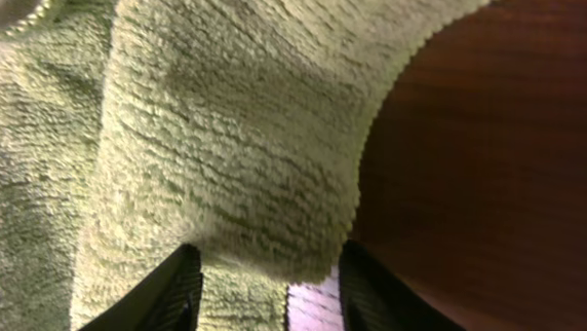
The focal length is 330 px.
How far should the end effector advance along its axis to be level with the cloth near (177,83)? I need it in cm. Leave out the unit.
1.4
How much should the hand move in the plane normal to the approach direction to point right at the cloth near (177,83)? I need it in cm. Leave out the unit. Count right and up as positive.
(-2.3, 4.9)
